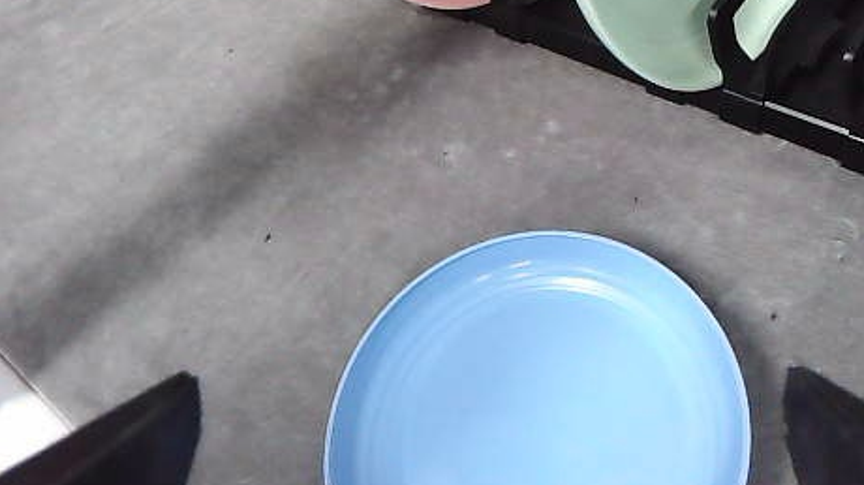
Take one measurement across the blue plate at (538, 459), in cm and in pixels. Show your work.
Actual size ≈ 19.4 cm
Edge pixels: (327, 440), (748, 440)
Size in the image = 748 - 327 = 421 px
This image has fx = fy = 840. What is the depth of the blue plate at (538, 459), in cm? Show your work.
Distance = focal length × actual size / size in the image = 840 × 19.4 / 421 = 38.7 cm
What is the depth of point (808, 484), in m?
0.113
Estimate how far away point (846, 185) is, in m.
0.428
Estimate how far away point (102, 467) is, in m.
0.097
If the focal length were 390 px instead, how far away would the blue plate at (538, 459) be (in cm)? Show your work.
Distance = focal length × actual size / size in the image = 390 × 19.4 / 421 = 18.0 cm
